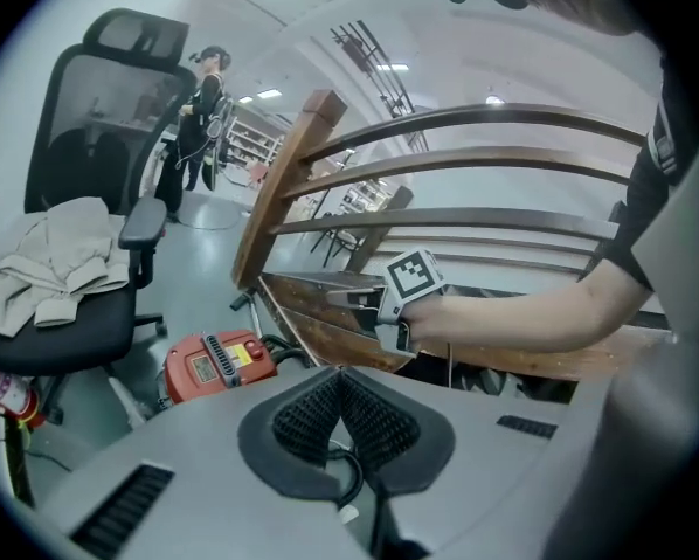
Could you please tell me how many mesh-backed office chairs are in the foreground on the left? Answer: Just one
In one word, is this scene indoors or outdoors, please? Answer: Indoors
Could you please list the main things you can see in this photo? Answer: There is a black office chair with a light jacket on it, a red machine, a wooden frame with rails, a person standing in the background, and an arm near a cube with a black-and-white marker.
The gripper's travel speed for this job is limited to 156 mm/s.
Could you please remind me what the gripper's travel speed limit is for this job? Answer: The gripper's travel speed is limited to 156 mm/s for this job.
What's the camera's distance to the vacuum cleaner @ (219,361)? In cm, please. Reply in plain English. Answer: About 30.0cm.
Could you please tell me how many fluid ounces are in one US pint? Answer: There are 16 US fluid ounces in one US pint.
